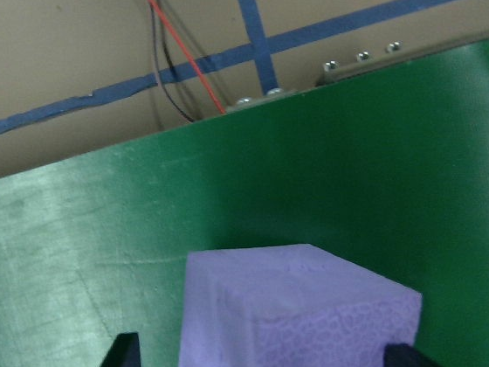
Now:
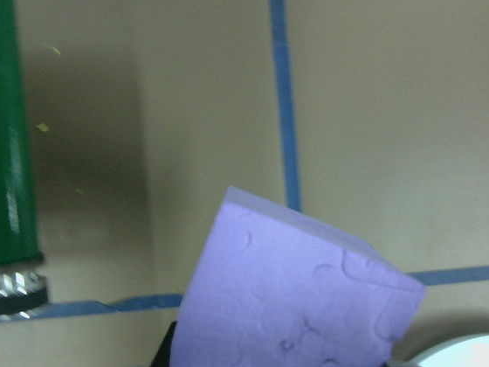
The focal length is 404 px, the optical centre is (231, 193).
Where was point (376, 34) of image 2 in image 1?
out of view
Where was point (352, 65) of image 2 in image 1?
out of view
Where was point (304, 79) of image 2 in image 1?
out of view
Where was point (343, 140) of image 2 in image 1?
out of view
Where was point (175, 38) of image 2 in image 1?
out of view
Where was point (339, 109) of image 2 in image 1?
out of view
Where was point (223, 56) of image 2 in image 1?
out of view
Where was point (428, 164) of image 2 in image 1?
out of view
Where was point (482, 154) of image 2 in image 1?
out of view
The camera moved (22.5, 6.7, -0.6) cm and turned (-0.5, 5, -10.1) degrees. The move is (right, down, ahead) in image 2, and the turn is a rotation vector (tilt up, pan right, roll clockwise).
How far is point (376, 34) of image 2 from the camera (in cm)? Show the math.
In image 1: out of view, so can't triangulate
Depth by eye ≈ 26.7 cm
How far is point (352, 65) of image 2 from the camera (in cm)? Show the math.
In image 1: out of view, so can't triangulate
Depth by eye ≈ 26.8 cm
